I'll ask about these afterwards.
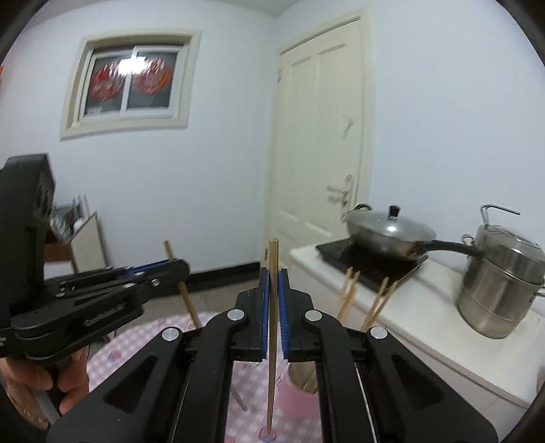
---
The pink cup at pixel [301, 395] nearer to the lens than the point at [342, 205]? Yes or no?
Yes

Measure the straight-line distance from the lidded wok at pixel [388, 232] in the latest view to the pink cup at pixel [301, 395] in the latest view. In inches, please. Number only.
18.3

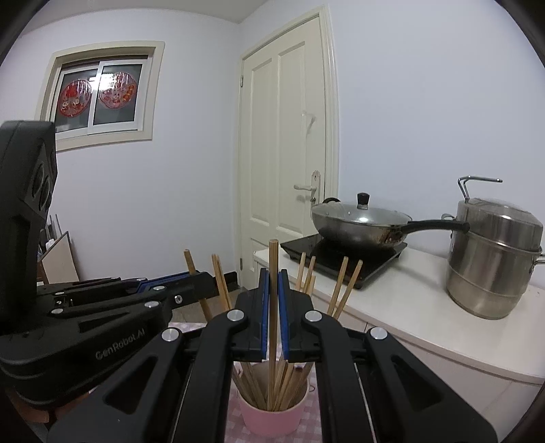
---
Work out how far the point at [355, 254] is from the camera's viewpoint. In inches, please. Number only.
21.3

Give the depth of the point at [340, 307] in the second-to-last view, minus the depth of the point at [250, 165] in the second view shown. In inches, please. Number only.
-48.1

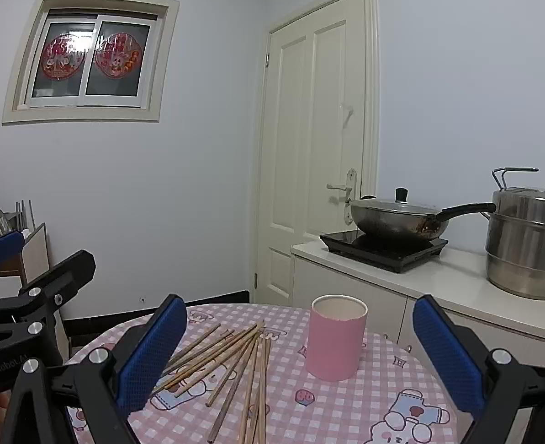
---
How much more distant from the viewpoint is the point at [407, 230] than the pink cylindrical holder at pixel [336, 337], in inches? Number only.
13.3

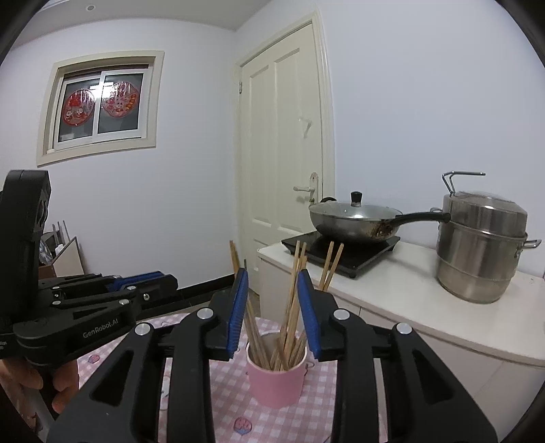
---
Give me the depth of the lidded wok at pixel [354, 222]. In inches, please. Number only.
20.8

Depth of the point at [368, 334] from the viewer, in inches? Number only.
2.5

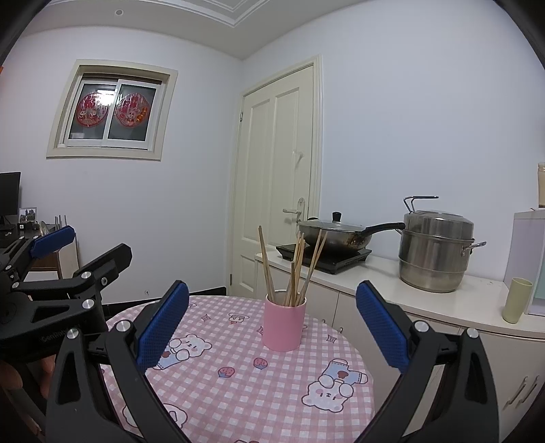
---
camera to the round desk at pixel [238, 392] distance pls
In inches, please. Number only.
9.6

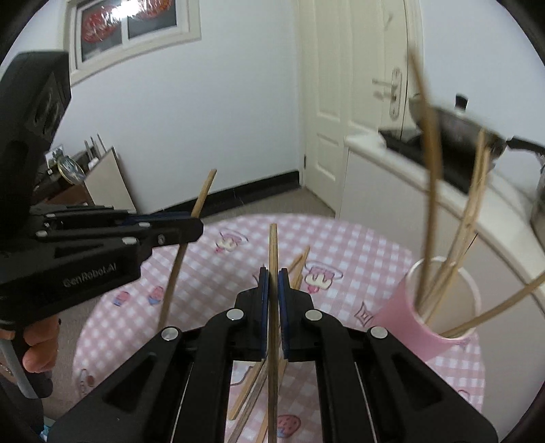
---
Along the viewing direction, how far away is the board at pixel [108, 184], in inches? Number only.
35.0

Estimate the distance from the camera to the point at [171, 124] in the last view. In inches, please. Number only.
46.5

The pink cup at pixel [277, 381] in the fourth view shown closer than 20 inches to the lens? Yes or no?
Yes

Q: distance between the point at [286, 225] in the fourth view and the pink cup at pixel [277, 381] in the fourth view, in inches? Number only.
45.3

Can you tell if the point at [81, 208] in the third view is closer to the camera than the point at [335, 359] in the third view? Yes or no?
No

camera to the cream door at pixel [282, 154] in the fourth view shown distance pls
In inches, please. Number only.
49.1

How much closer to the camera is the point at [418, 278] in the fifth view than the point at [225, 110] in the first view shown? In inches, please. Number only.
35.4

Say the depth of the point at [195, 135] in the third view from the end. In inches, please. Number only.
58.2

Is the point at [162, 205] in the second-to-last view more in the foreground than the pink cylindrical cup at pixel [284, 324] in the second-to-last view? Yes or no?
No

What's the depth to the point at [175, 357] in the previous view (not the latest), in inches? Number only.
11.8

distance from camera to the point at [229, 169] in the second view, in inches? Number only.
64.7

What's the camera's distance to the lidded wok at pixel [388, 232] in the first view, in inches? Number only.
20.1

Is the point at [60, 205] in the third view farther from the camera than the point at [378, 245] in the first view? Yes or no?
Yes

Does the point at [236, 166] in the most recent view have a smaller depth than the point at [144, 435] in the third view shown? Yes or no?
No

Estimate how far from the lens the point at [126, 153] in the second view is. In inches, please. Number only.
45.5

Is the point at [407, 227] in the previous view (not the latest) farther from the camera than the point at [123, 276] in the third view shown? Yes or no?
No

